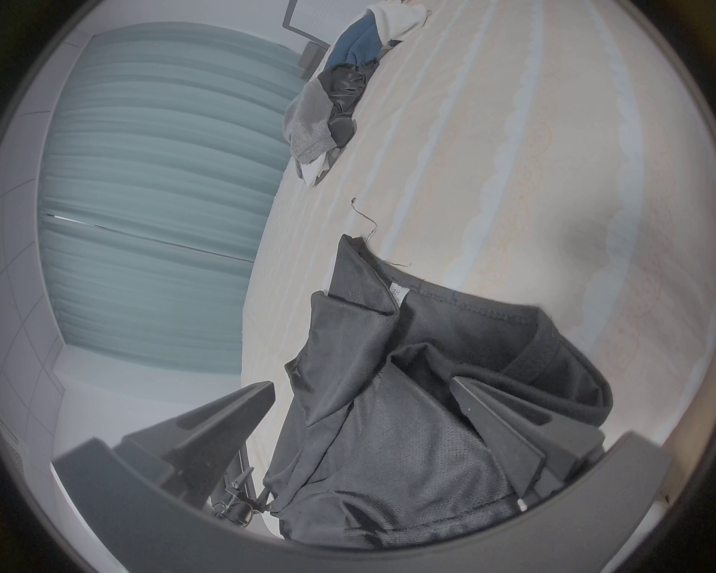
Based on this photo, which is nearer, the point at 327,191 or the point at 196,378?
the point at 327,191

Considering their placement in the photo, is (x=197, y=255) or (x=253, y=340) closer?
(x=253, y=340)

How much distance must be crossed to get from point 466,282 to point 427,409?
0.08m

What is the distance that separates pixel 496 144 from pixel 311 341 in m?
0.26

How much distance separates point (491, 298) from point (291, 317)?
31.7 cm

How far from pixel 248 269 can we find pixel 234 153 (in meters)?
0.94

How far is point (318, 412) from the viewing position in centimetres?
18.5

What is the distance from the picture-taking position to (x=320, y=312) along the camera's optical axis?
0.715 ft

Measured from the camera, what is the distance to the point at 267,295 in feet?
1.88

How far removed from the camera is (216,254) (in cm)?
137.4

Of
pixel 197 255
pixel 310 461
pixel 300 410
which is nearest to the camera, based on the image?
pixel 310 461

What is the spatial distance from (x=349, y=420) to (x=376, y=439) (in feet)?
0.15

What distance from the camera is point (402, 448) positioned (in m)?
0.10

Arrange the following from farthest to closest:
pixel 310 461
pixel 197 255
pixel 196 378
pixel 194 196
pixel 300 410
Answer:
pixel 196 378 > pixel 197 255 > pixel 194 196 > pixel 300 410 > pixel 310 461

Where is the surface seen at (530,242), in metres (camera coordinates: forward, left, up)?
(0.078, -0.090, 0.023)

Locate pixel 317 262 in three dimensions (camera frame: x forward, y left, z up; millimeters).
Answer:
(289, 61, 36)

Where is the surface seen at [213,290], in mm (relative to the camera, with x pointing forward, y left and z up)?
(1504, 1313, -30)

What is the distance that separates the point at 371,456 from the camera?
118 mm

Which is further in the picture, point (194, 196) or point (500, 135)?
point (194, 196)

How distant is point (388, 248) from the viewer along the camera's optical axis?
170 mm

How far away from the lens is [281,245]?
54.1 centimetres

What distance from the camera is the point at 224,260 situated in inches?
56.13

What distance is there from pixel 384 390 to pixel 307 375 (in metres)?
0.14
